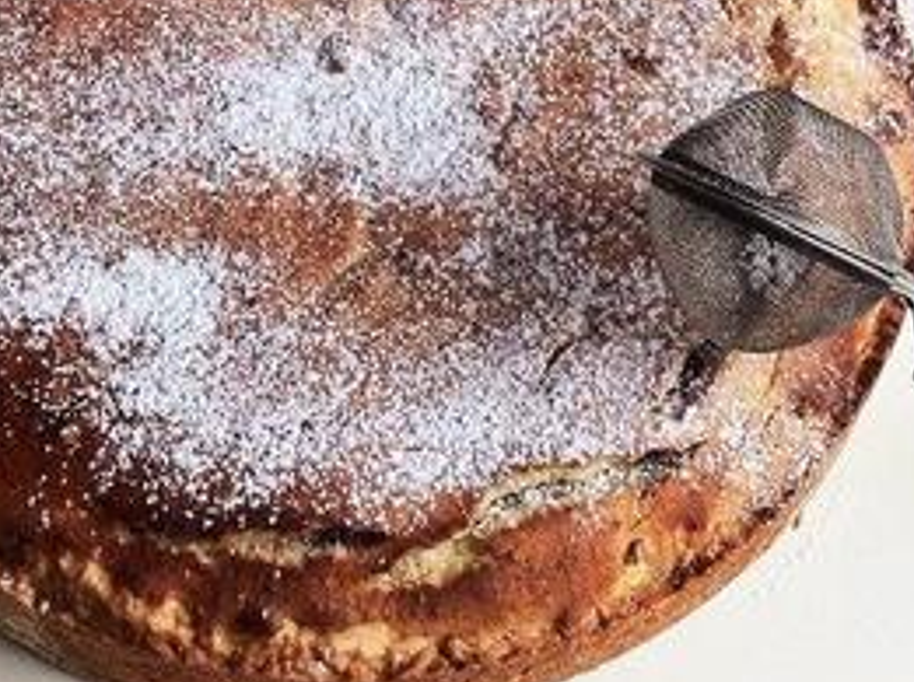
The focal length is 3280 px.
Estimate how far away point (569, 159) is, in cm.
69.5
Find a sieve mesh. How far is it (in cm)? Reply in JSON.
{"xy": [765, 264], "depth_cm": 66.7}
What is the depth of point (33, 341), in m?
0.670
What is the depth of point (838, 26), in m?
0.725
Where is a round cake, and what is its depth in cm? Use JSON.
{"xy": [316, 190], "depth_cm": 69.0}
